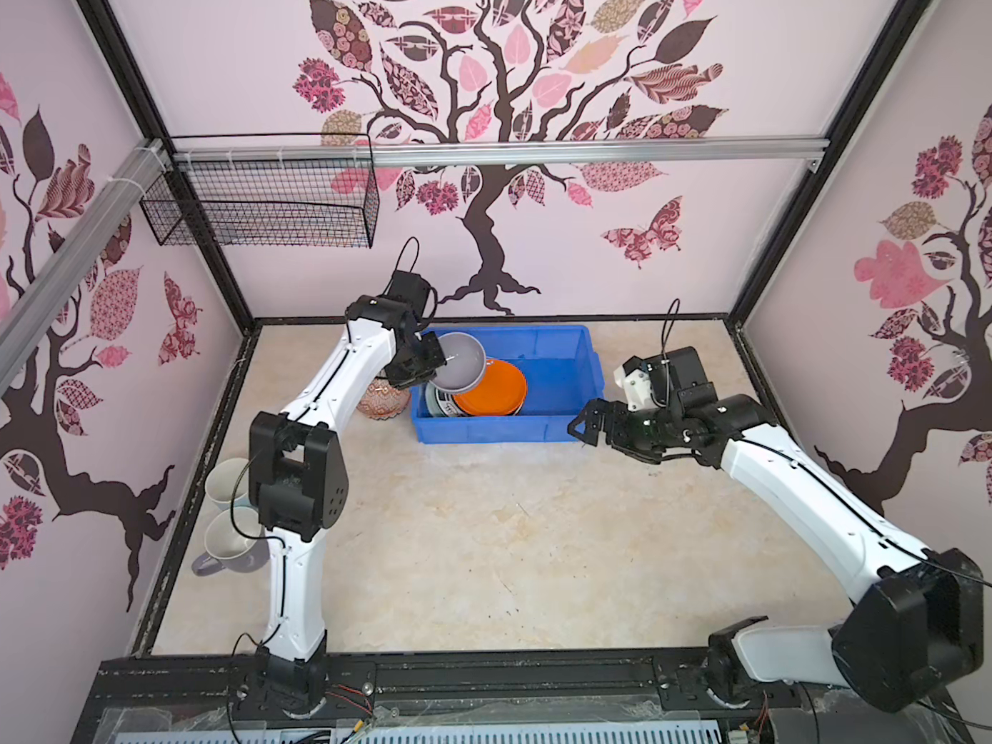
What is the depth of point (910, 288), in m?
0.795
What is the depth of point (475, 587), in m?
0.856
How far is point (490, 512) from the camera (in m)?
0.934
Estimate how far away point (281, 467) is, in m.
0.579
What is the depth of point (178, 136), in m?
0.912
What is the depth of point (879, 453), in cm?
85.3
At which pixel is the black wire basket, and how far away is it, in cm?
(187, 204), 97.7 cm
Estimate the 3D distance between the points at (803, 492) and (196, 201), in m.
1.063
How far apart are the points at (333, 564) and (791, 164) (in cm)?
113.1
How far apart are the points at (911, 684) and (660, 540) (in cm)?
48.3
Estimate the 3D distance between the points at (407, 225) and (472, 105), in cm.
27.7
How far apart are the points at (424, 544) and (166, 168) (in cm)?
79.2
